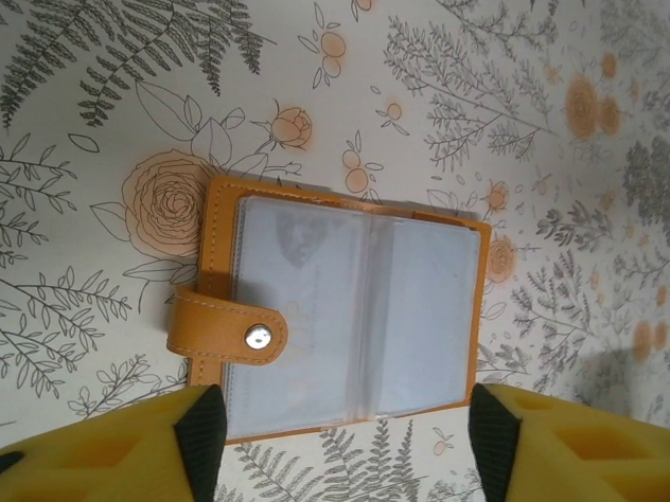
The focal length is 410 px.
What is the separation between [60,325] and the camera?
0.134 m

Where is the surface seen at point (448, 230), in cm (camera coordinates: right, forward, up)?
(5.8, 21.0, 1.1)

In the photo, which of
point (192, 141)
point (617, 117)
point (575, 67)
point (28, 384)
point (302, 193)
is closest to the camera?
point (28, 384)

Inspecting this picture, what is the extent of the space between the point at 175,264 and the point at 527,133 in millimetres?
229

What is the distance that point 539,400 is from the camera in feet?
0.259

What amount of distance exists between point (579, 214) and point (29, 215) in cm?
32.6

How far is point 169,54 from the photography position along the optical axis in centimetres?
14.9

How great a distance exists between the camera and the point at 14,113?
0.126m

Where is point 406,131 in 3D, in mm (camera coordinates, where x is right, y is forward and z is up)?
(36, 210, 61)

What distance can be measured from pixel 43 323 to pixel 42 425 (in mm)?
33

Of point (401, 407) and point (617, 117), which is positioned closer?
point (401, 407)

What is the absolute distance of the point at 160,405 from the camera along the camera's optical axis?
3.16 inches

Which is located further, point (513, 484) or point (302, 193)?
point (302, 193)

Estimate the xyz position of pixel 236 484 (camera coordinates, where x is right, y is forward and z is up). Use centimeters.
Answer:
(-4.0, 16.8, -9.6)

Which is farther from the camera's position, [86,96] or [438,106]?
[438,106]

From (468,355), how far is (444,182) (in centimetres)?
9.6

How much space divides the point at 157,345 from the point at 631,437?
14.1 centimetres

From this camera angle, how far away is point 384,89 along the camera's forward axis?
201mm

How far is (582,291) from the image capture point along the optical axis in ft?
1.006

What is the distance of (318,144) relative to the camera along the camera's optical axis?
0.183 meters

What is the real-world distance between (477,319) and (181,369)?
0.515 ft

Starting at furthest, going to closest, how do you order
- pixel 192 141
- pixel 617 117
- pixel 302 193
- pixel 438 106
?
pixel 617 117 → pixel 438 106 → pixel 302 193 → pixel 192 141

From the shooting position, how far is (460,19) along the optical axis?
0.228 m
